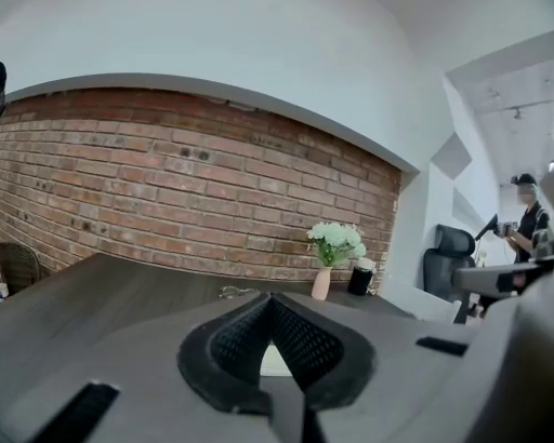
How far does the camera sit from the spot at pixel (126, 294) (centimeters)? The spot at pixel (126, 294) sits about 32.0 centimeters away.
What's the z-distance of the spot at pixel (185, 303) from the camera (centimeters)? Roughly 38.8 centimeters from the viewpoint.
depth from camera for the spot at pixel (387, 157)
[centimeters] The camera is 69.6 centimeters from the spot at pixel (387, 157).
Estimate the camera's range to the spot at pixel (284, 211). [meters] Depth: 0.656 meters.
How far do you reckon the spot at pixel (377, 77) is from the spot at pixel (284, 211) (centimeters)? The distance is about 82.0 centimeters.
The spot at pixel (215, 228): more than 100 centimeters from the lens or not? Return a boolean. False
